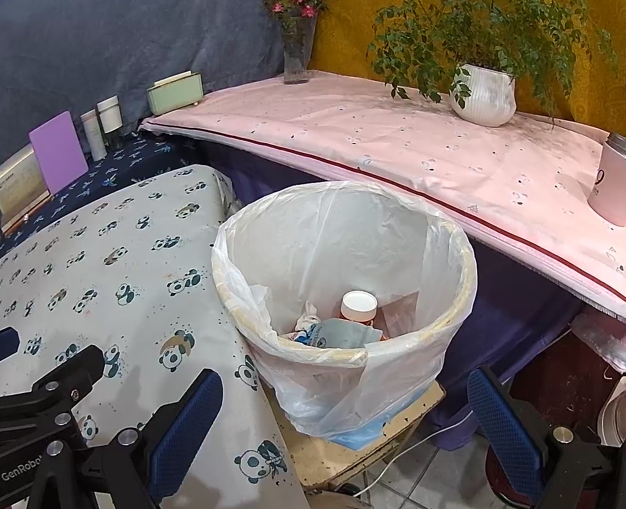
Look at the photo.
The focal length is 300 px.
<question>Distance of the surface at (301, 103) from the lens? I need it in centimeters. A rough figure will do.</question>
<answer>72 cm</answer>
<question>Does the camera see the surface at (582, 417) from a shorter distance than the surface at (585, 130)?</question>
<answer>yes</answer>
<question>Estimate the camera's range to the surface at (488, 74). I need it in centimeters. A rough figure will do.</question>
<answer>48 cm</answer>
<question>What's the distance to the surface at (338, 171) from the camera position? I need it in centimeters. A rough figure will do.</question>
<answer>40 cm</answer>
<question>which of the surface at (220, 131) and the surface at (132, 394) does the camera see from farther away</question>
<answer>the surface at (220, 131)</answer>
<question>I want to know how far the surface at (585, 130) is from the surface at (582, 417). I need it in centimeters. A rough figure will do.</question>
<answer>71 cm</answer>
